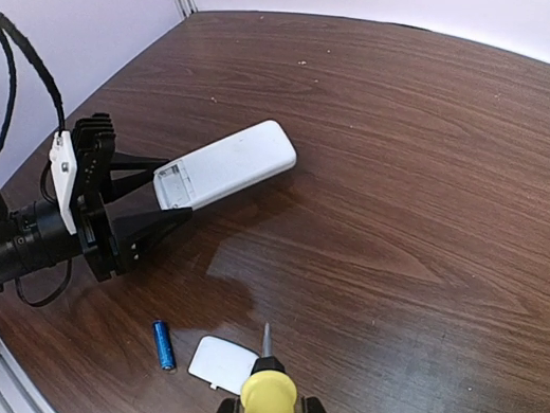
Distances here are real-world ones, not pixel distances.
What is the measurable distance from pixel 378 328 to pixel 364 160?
176 mm

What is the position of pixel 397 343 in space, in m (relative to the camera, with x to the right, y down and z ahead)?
(0.093, 0.102, 0.247)

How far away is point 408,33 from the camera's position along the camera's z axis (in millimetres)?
513

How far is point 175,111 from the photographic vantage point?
48.0 centimetres

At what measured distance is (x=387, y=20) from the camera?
56.2 centimetres

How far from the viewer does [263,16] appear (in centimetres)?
63.4

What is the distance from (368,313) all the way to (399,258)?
0.056 m

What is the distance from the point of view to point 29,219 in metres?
0.244

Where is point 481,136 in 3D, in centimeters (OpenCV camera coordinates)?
(23.4, -8.1, 35.6)

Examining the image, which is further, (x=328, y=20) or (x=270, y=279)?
(x=328, y=20)

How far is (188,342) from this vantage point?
27.7cm

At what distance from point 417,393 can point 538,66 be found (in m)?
0.508

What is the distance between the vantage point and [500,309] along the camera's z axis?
24.3 cm

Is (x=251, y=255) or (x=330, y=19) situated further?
(x=330, y=19)

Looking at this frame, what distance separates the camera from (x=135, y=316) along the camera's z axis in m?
0.299

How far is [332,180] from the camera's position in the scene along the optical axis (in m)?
0.352

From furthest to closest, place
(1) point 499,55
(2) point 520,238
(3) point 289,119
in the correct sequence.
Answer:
(1) point 499,55 > (3) point 289,119 > (2) point 520,238

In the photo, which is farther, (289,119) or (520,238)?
(289,119)

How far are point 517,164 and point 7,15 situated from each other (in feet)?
2.502

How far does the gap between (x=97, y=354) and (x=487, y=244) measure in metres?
0.365

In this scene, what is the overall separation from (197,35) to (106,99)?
0.218 metres

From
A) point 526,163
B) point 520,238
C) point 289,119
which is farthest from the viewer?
point 289,119

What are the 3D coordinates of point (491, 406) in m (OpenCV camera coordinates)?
(0.160, 0.143, 0.201)
